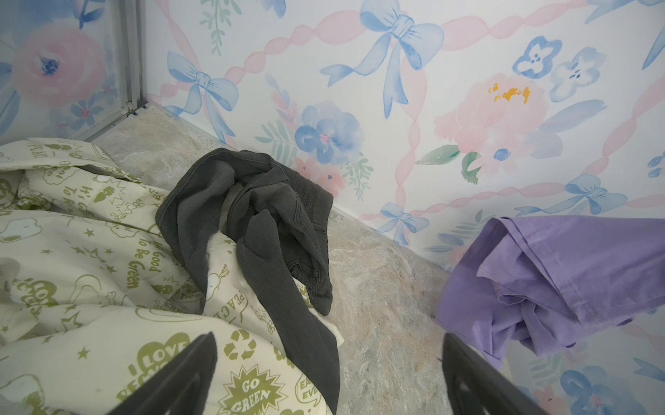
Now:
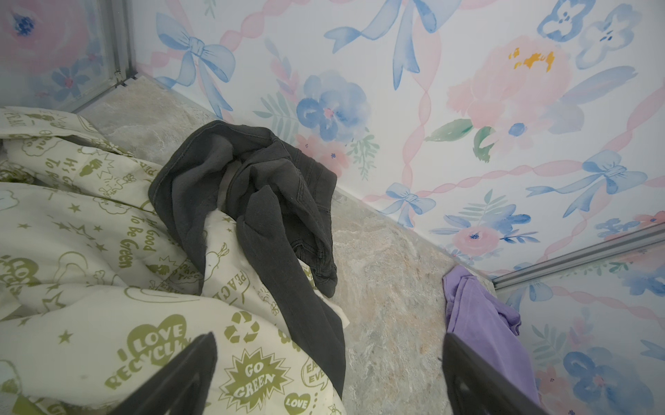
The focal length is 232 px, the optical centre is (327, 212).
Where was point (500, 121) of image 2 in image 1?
[485, 147]
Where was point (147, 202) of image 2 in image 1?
[153, 225]
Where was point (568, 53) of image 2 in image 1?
[542, 88]
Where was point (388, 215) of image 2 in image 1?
[383, 233]
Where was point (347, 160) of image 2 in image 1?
[343, 181]
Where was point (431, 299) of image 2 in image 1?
[425, 317]
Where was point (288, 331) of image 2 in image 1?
[283, 349]
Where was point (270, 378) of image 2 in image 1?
[266, 394]
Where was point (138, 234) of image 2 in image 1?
[145, 256]
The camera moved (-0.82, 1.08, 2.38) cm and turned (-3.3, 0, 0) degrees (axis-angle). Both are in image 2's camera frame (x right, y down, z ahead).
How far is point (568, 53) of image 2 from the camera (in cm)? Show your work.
Same point in image 1: (542, 88)
Lens distortion: small, but non-square pixels can throw off triangulation
Depth by eye ≈ 37.0 cm
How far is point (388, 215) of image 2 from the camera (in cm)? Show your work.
Same point in image 1: (383, 233)
Lens distortion: small
Without the rotation = (383, 233) rotated by (3.3, 0, 0) degrees = (383, 220)
Parallax in x = 383 - 388 = -5 px, too small to triangulate
Depth by eye ≈ 68.5 cm
